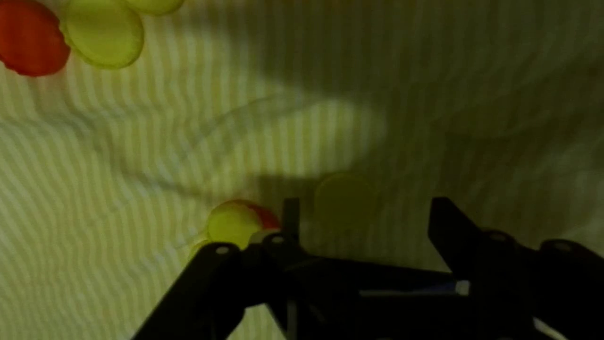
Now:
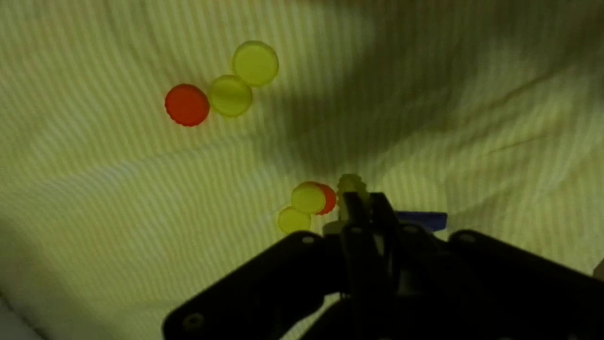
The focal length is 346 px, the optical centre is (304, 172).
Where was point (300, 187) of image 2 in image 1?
[222, 208]
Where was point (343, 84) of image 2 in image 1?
[303, 26]
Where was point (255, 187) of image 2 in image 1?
[150, 199]
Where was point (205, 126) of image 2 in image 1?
[58, 80]
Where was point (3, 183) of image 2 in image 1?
out of view
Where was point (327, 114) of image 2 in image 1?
[272, 79]
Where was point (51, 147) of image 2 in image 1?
out of view
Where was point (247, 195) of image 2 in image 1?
[137, 212]
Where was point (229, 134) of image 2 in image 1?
[103, 101]
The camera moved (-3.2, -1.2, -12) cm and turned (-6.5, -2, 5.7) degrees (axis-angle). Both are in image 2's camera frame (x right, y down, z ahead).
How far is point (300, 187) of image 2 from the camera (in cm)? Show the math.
In image 1: (222, 208)
Lens distortion: small
With the camera's turn undone = (222, 208) rotated by (6.5, 2, -5.7) degrees = (237, 176)
Parallax in x = 237 − 300 = -63 px
Pixels from centre = 237 − 304 = -67 px
Depth = (focal length × move right − pixels from centre × move ahead) / parallax = (346 × (-3.2) − (-67) × (-12)) / (-63) = (-1107.2 − 804) / (-63) = -1911.2 / (-63) = 30.3 cm
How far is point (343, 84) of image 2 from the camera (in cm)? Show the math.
In image 1: (303, 26)
Lens distortion: small
With the camera's turn undone = (303, 26) rotated by (6.5, 2, -5.7) degrees = (298, -22)
Parallax in y = -22 − 84 = -106 px
Pixels from centre = -22 − 172 = -194 px
Depth = (focal length × move down − pixels from centre × move ahead) / parallax = (346 × (-1.2) − (-194) × (-12)) / (-106) = (-415.2 − 2328) / (-106) = -2743.2 / (-106) = 25.9 cm
